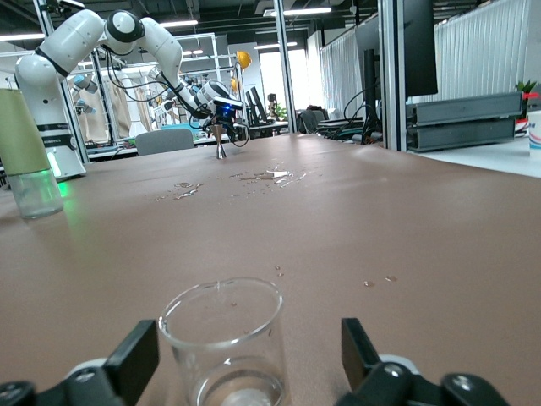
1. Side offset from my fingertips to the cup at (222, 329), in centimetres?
2.0 cm left, more or less.
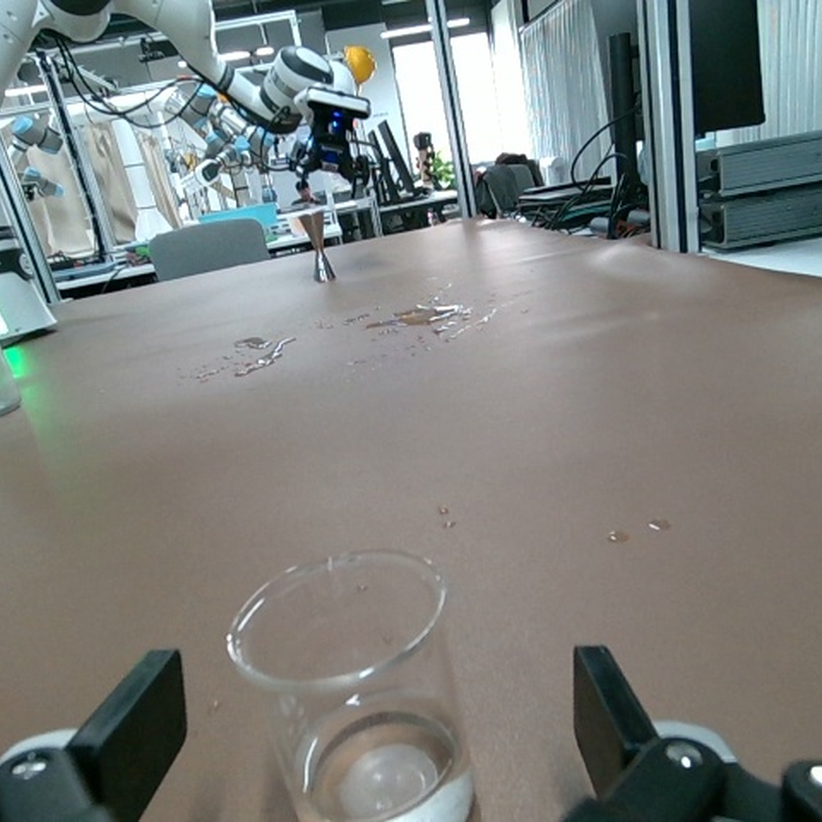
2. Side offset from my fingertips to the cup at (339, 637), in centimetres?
1.9 cm left, more or less.
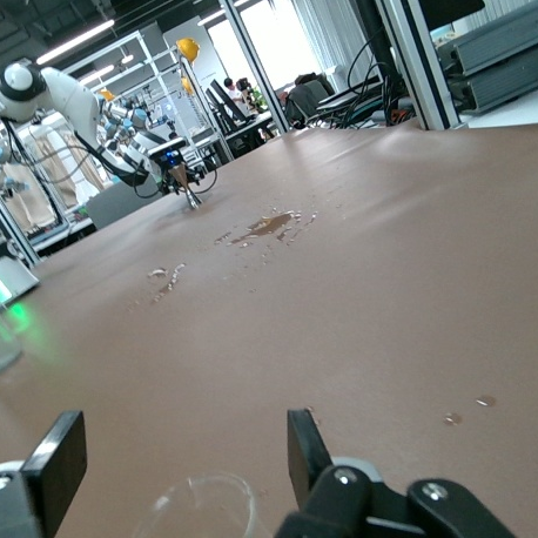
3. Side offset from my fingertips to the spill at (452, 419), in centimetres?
12.7 cm right, more or less.
